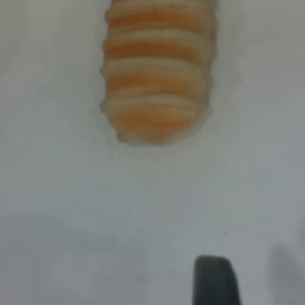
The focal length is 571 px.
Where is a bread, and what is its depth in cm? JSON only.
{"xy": [158, 32], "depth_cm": 31.1}
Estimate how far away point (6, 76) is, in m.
0.38
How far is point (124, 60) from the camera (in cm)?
31.7
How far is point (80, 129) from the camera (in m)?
0.36
